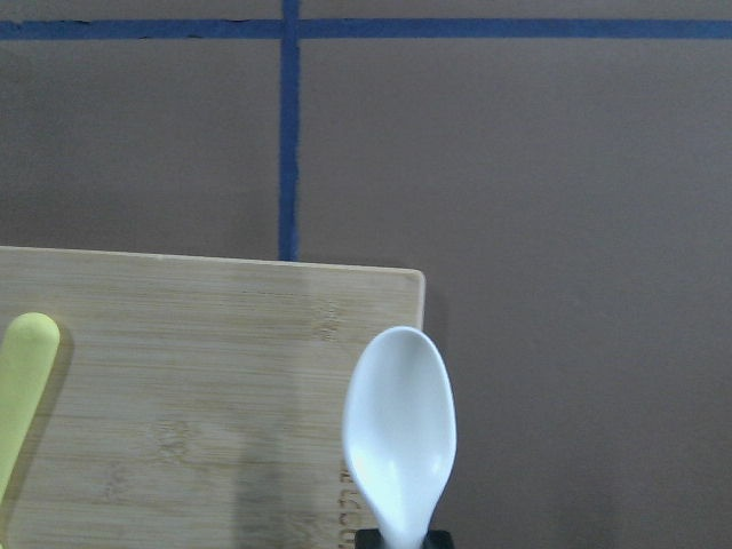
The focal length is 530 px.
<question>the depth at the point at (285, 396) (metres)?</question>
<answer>Roughly 0.239 m.</answer>
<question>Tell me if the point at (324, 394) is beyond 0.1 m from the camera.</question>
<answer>Yes.</answer>
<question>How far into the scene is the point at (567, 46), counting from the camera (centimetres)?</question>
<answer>Roughly 26.7 cm.</answer>
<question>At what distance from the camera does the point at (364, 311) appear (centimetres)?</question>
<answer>Roughly 24.2 cm.</answer>
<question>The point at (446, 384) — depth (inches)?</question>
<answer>Roughly 6.7 in.</answer>
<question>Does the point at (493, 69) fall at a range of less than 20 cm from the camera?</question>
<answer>No.</answer>
